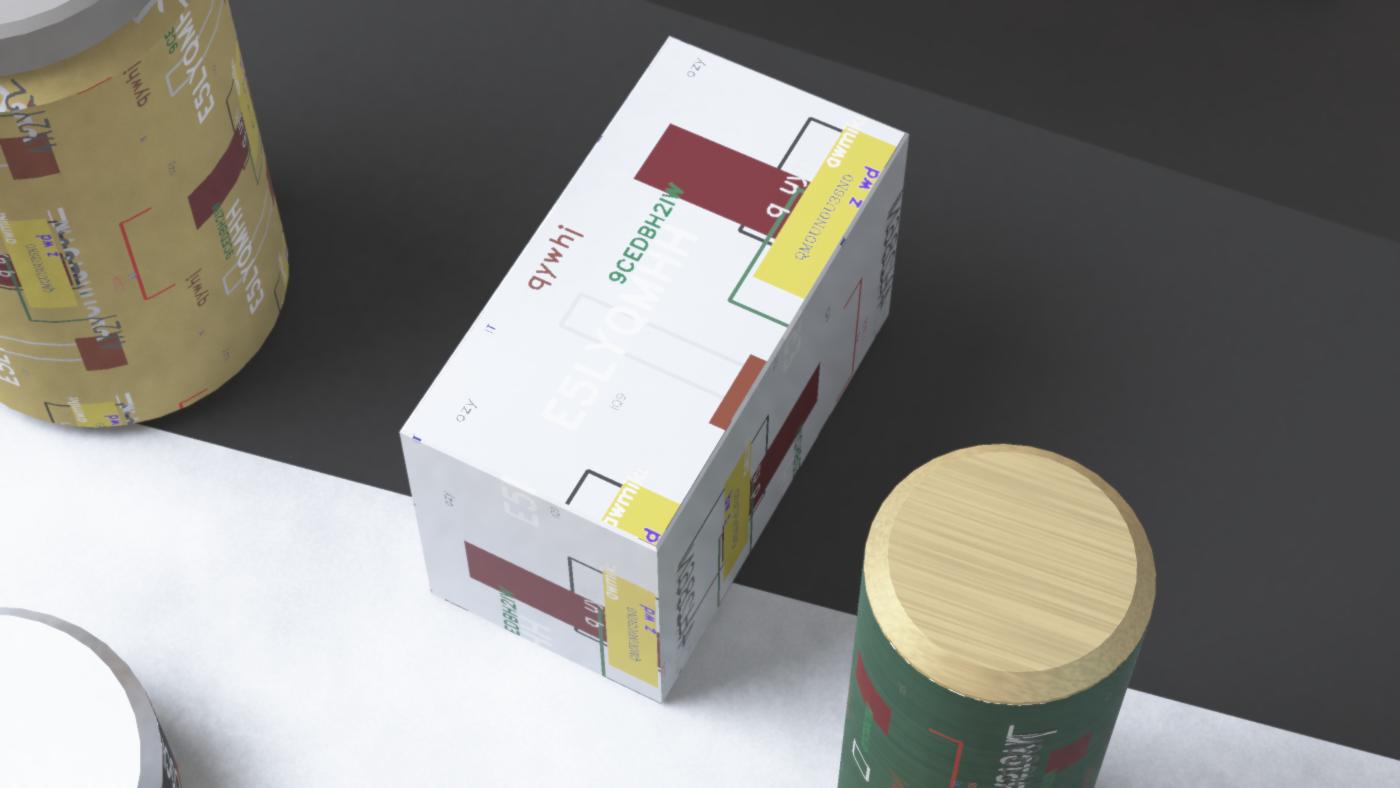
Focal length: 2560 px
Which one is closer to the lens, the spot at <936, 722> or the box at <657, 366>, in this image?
the spot at <936, 722>
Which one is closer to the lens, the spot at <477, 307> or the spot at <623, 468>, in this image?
the spot at <623, 468>
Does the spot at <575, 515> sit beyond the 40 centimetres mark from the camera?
yes
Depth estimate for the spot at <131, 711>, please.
approximately 55.5 centimetres
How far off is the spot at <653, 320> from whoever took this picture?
approximately 55.9 centimetres
